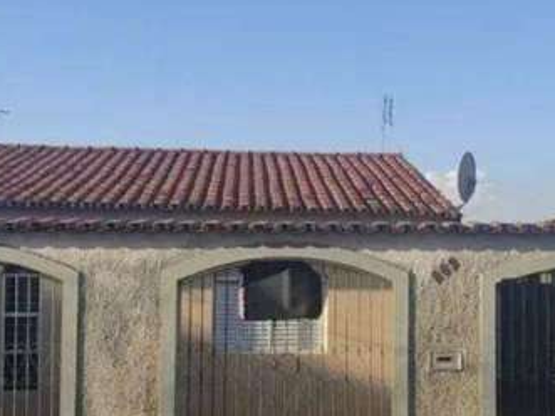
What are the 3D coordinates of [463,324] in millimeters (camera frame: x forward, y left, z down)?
(7199, -1536, 965)

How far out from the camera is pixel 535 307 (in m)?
8.35

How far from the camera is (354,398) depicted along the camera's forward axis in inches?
329

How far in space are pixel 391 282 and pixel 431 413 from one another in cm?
112

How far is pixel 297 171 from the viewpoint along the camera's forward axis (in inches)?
551

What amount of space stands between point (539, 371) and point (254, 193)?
5.02 meters

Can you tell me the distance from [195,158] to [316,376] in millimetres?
6726

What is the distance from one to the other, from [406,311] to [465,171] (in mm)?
4400

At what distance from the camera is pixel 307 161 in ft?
48.5

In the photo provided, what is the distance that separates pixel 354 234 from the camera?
7120 mm

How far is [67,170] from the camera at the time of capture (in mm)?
13194

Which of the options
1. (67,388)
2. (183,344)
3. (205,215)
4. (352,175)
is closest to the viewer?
(67,388)

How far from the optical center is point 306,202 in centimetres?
1160

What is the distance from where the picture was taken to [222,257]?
703 centimetres

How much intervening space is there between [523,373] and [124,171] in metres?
7.47

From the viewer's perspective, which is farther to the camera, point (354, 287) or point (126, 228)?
point (354, 287)

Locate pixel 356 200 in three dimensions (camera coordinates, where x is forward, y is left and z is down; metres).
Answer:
(11.74, -1.06, -0.10)

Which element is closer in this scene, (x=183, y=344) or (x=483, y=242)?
(x=483, y=242)

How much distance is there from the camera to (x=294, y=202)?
1157 cm

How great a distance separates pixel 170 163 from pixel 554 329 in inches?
288

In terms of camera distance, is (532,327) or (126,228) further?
(532,327)

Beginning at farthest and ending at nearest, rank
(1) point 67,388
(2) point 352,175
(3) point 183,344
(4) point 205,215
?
(2) point 352,175 → (4) point 205,215 → (3) point 183,344 → (1) point 67,388

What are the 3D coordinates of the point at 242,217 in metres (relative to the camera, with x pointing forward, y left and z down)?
(11.23, 0.46, 0.12)
